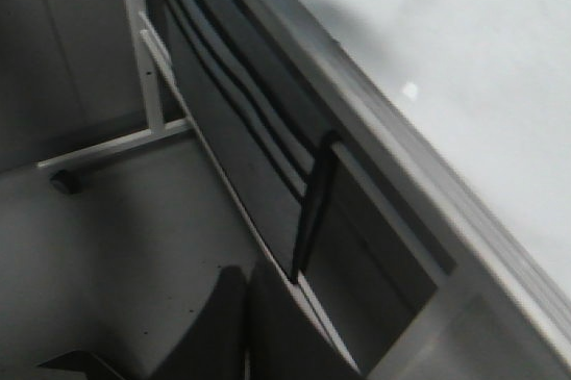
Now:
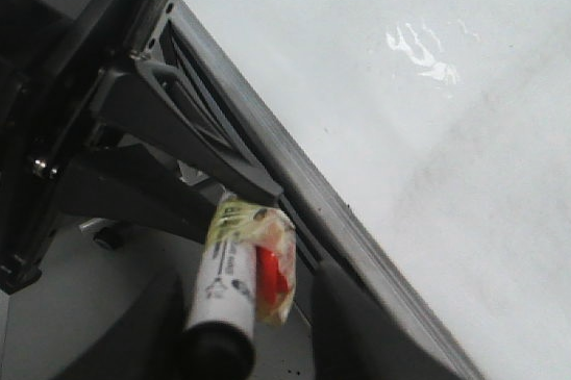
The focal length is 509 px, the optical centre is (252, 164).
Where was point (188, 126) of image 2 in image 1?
moved
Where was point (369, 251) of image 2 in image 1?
[358, 78]
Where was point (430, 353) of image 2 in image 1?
on the gripper
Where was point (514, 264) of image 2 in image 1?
[498, 69]
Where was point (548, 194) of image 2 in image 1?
[538, 0]
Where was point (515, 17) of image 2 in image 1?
out of view
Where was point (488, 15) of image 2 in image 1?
out of view
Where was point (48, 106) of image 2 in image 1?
out of view
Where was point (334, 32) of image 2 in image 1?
out of view
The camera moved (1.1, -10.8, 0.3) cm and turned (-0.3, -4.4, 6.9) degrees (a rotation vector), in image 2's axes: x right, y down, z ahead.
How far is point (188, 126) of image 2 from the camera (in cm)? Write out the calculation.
Same point in image 1: it moved, so can't triangulate
Depth by eye ≈ 17.8 cm
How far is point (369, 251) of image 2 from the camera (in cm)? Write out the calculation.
Same point in image 1: (358, 78)
Lens distortion: small
With the camera's turn undone = (358, 78) rotated by (0.3, 4.4, -6.9) degrees = (388, 59)
Parallax in y = 59 - 251 = -192 px
Pixels from centre = 59 - 164 = -105 px
Depth = (focal length × move down - pixels from centre × move ahead) / parallax = (509 × (-10.8) - (-105) × 0.3) / (-192) = (-5497.2 - (-31.5)) / (-192) = -5465.7 / (-192) = 28.5 cm
